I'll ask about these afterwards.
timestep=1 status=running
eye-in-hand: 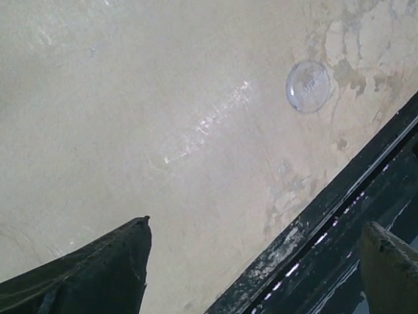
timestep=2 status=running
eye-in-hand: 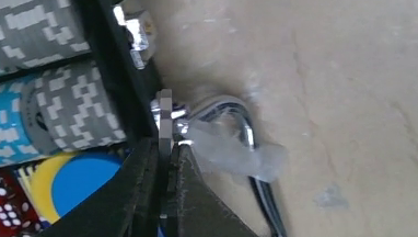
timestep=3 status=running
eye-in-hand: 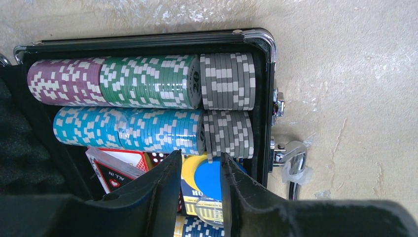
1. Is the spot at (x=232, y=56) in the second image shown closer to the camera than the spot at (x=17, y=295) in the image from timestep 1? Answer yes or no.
No.
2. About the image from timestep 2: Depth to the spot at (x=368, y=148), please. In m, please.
0.237 m.
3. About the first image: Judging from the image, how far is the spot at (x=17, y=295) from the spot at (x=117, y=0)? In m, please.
0.272 m.
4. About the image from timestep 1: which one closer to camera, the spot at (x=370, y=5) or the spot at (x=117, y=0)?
The spot at (x=117, y=0).
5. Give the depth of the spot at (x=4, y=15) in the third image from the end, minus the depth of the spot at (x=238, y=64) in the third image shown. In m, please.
0.163 m.
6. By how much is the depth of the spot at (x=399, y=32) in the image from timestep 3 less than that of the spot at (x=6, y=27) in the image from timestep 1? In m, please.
0.158 m.
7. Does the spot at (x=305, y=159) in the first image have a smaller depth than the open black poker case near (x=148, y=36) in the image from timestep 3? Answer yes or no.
No.
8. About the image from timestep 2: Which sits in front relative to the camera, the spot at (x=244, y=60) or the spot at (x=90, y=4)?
The spot at (x=90, y=4).
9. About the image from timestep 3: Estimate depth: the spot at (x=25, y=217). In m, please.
0.031 m.
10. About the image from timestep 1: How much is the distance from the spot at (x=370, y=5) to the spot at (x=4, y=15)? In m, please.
0.325 m.
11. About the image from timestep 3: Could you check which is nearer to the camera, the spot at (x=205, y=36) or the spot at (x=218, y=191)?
The spot at (x=218, y=191).
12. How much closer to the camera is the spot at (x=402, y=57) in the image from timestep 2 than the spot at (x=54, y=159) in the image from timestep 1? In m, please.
0.110 m.
